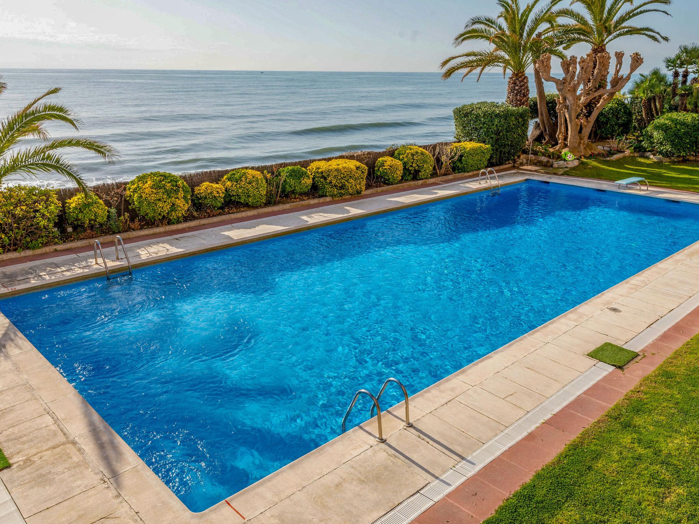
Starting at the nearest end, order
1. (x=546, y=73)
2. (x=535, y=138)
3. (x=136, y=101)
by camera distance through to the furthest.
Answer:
(x=546, y=73) → (x=535, y=138) → (x=136, y=101)

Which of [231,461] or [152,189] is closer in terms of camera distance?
[231,461]

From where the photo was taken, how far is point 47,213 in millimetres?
12617

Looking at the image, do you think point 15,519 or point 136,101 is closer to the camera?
point 15,519

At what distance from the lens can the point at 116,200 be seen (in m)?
14.3

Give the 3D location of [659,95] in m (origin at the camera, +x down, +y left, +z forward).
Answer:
(-9.15, -17.08, 27.27)

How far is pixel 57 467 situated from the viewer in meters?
5.59

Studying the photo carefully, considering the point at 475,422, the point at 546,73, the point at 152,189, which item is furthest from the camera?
the point at 546,73

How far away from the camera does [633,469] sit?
5.34 m

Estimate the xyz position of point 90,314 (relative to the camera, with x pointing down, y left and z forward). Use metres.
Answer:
(1.08, 5.32, 10.16)

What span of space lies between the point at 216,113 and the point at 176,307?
188 feet

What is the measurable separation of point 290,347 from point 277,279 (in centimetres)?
327

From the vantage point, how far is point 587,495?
16.4ft

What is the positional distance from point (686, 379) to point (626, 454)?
2254 millimetres

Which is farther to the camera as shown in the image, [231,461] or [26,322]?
[26,322]

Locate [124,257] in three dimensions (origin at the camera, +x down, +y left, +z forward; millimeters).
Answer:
(-116, 5677, 12500)

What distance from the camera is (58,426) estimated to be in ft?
20.7

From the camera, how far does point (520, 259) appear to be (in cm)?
1342

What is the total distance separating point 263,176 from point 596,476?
13.6 m

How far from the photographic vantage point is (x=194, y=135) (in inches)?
1839

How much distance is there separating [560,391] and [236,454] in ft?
14.7

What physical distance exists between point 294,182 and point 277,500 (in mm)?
13155

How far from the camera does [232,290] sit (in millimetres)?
11469
